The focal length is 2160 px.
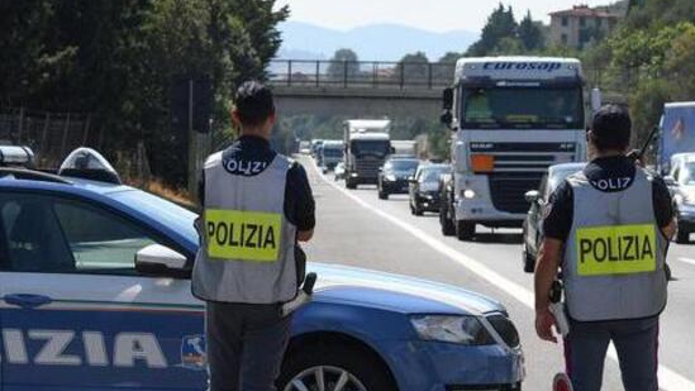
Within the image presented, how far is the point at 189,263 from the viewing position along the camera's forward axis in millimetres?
9819

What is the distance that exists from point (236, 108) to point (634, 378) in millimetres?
1915

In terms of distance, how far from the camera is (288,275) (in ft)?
28.4

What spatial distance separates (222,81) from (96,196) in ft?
212

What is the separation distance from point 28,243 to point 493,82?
2645 centimetres

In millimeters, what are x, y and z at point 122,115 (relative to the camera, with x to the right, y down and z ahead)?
(-5803, -2054, 55457)

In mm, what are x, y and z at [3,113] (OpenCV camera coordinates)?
(-7005, -1674, 43784)

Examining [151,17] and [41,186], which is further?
[151,17]

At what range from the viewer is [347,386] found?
9.96 m

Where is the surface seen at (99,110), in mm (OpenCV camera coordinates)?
(-6138, -2098, 53266)

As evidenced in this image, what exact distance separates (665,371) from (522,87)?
70.0ft

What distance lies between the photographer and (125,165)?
185ft

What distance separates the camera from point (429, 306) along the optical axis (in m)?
10.1

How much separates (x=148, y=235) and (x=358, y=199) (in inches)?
2732

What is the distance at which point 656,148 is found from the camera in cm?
6462

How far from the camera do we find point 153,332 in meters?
9.85

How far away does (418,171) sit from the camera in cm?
6009

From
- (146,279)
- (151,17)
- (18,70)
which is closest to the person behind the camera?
(146,279)

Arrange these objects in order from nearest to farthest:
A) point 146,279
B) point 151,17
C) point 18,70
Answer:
1. point 146,279
2. point 18,70
3. point 151,17

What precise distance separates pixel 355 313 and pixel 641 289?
6.12 ft

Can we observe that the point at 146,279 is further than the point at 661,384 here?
No

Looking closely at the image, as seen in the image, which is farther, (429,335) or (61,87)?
(61,87)

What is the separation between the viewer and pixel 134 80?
6009cm
